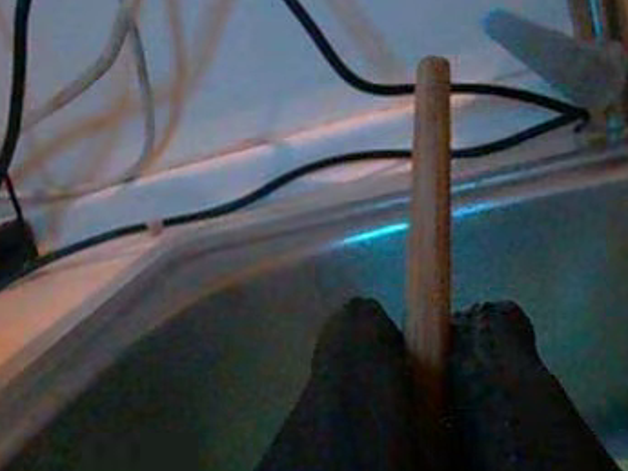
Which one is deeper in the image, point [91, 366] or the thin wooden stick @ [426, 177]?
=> point [91, 366]
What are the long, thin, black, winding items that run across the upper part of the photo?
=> Black cables or cords
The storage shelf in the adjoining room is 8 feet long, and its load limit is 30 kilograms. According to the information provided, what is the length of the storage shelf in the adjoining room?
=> 8 feet
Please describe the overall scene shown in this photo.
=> Two dark gripper fingers at the bottom of the view hold an upright wooden stick. Behind it is a dark greenish area bordered by a pale, curved rim with a bright blue reflection. Black cables run across a pale surface beyond the rim, and the lighting is dim.
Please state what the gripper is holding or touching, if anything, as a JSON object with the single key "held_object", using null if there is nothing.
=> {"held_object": "wooden stick"}
